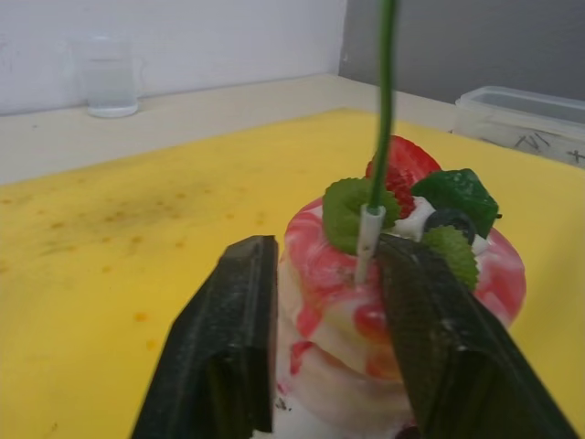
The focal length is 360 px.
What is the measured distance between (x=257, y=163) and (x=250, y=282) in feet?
0.992

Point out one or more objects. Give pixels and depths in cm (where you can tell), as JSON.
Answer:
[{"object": "green candle", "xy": [382, 111]}, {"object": "cake", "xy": [334, 315], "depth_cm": 10.1}]

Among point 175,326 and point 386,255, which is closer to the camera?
point 175,326

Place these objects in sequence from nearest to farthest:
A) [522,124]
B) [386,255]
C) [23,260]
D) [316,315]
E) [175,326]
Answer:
[175,326] → [386,255] → [316,315] → [23,260] → [522,124]

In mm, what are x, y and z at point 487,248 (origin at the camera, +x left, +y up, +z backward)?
(-59, -10, -108)

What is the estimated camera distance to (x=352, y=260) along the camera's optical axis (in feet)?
0.336

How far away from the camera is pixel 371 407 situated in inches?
4.57

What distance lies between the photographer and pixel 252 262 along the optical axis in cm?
7.7

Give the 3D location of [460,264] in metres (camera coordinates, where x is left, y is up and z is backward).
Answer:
(-0.042, -0.012, -0.089)

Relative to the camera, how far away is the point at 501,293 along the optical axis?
0.103 m

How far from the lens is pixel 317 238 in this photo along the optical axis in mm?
112

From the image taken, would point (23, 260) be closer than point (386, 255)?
No

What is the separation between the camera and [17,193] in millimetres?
284

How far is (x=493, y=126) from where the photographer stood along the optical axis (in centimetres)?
46.1

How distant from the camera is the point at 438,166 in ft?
0.423

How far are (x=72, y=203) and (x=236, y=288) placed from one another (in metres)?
0.263

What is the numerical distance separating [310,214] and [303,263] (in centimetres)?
2.2

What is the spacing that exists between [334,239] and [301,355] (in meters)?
0.046
